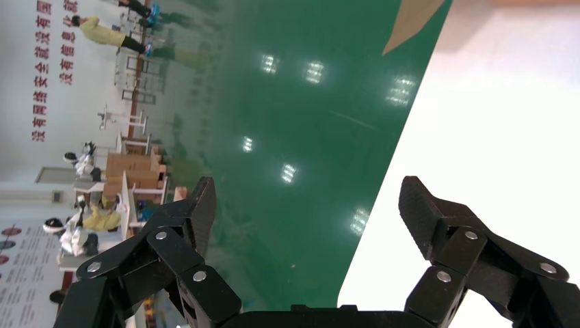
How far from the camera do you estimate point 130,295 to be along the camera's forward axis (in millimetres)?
100

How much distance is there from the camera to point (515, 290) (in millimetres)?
95

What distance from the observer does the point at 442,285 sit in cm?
8.1

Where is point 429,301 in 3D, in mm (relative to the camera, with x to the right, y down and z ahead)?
(36, 34, 76)

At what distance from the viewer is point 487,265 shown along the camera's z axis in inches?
3.92

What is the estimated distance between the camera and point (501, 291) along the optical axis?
9.9 cm

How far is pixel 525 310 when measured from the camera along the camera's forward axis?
0.091m

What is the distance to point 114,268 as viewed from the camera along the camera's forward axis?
0.092 meters

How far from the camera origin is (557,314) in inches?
2.95
